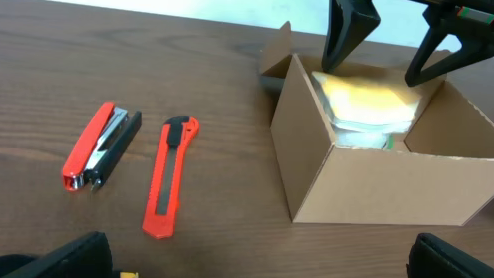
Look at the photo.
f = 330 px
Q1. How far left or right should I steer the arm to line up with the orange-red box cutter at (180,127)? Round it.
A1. Maybe 8 cm to the left.

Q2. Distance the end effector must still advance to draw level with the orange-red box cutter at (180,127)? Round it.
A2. Around 24 cm to go.

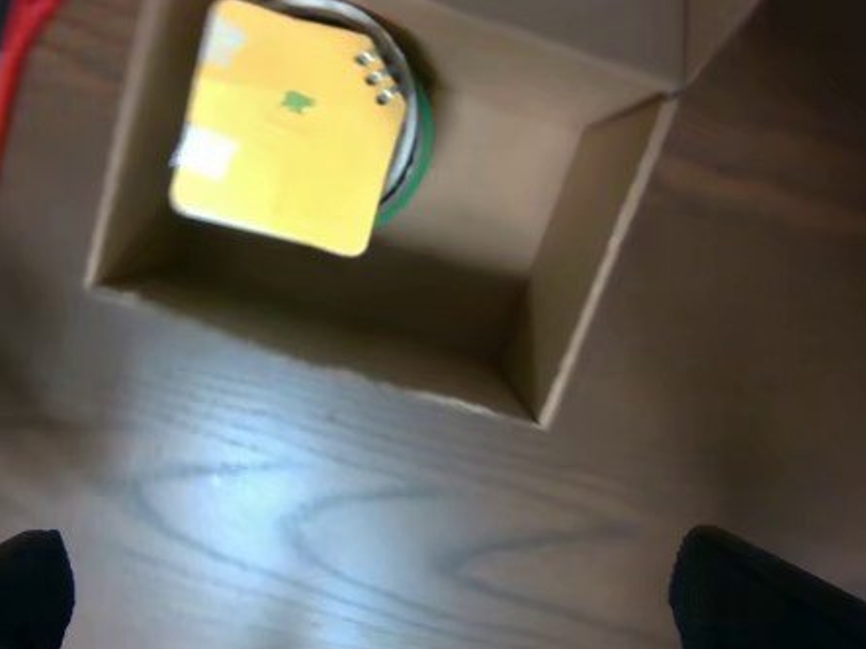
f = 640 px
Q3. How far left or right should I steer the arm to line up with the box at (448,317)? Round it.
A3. Maybe 4 cm to the right.

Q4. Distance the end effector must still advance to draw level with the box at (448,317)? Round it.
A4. Around 25 cm to go.

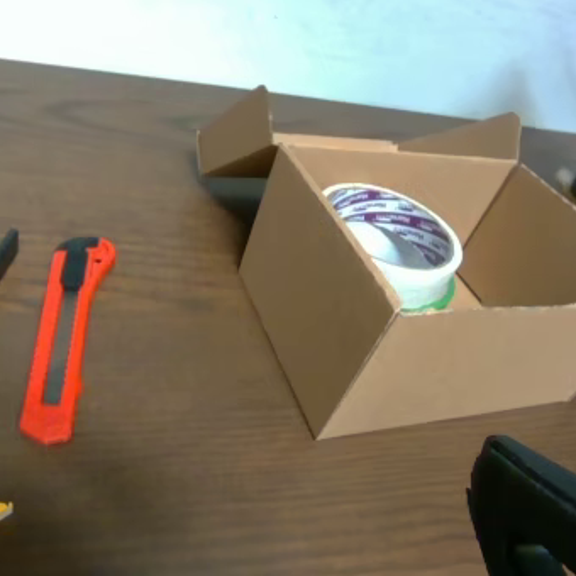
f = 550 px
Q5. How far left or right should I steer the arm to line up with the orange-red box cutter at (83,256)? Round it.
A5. Maybe 8 cm to the left.

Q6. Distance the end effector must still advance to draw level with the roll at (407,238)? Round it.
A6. Around 25 cm to go.

